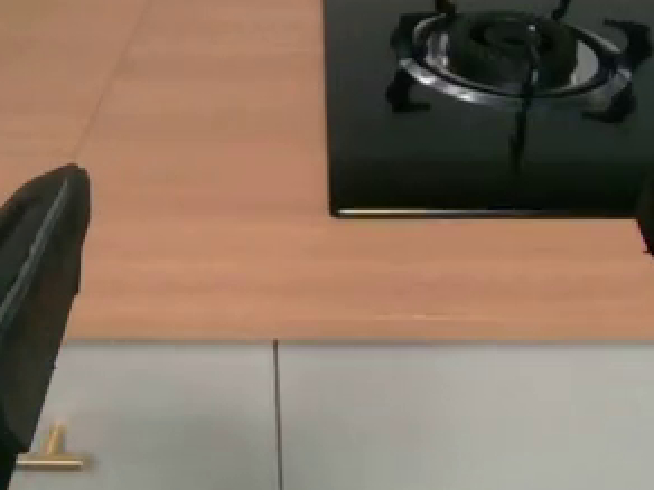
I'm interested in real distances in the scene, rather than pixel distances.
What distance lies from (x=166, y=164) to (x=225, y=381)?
151mm

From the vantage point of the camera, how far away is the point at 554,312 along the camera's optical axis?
16.19 inches

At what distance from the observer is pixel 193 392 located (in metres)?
0.50

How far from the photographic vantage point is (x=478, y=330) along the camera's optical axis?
0.42 metres

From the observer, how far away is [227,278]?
1.366 ft

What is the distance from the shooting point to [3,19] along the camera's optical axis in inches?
25.71

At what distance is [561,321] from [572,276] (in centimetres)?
3.2

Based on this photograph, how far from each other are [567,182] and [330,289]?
0.610 feet

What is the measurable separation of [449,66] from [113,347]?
34.3 cm

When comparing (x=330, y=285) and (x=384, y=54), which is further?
(x=384, y=54)

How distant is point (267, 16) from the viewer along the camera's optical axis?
0.66 meters

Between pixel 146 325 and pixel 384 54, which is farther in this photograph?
pixel 384 54

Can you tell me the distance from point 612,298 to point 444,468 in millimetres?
208

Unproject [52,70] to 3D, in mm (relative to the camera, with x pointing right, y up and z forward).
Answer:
(-225, 143, 584)

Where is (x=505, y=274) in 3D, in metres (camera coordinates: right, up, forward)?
(0.103, -0.017, 0.427)

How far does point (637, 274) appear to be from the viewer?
43.0 centimetres

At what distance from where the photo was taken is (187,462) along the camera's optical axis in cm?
57.3

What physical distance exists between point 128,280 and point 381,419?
21.1 cm

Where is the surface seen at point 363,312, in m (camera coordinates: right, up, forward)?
(0.020, -0.037, 0.410)

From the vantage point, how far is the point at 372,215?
1.497 feet

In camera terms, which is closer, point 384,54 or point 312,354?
point 312,354
